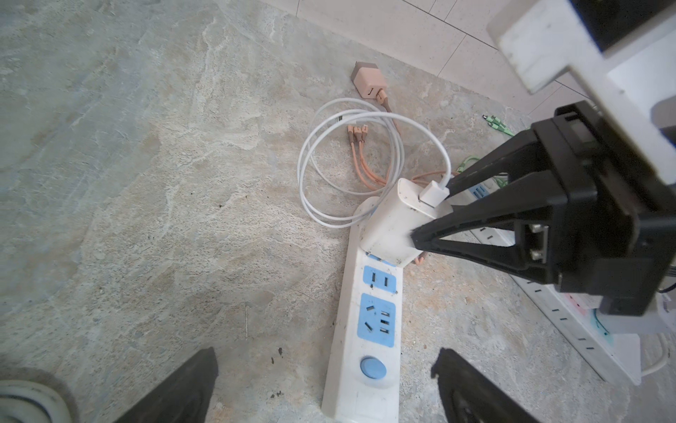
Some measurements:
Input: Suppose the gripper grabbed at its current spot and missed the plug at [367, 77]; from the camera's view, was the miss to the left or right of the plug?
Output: Left
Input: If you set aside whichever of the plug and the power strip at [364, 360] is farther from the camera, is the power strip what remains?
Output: Yes
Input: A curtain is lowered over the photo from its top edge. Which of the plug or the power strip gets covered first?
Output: The plug
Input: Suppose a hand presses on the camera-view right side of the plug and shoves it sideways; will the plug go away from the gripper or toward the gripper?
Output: Toward the gripper
